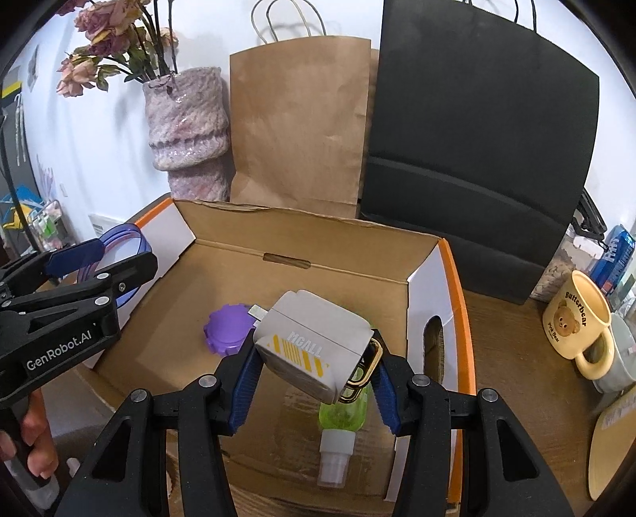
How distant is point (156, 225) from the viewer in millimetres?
245

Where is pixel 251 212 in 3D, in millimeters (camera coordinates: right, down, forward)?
(-68, -63, 255)

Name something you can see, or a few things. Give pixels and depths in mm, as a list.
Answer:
- cardboard box (318, 243): 258 mm
- grey charger (314, 344): 89 mm

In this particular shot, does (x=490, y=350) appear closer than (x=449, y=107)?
No

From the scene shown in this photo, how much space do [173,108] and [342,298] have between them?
32.1cm

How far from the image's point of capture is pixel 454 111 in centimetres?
16.0

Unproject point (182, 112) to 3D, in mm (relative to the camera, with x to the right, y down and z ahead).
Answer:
(-174, -208, 238)

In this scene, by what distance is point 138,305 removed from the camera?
22.0cm

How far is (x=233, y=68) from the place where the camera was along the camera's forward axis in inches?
9.70

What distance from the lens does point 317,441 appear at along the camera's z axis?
14.3 centimetres

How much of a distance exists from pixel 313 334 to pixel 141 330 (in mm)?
210

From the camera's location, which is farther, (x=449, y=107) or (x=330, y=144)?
(x=330, y=144)

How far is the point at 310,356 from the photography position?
0.283 ft

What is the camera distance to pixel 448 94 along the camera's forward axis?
15.1 centimetres

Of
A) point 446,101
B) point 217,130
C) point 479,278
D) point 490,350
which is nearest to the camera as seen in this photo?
point 446,101

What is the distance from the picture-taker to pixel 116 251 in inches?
5.58

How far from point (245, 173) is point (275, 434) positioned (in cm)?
33.7

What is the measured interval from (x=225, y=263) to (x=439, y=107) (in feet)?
0.931
